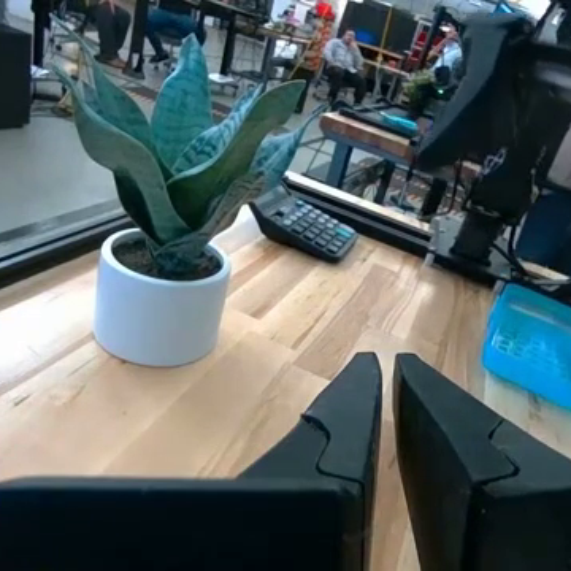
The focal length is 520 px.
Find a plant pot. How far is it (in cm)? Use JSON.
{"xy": [156, 314], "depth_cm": 37.3}
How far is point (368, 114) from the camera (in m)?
2.001
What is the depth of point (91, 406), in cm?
34.1
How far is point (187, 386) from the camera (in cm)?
38.7
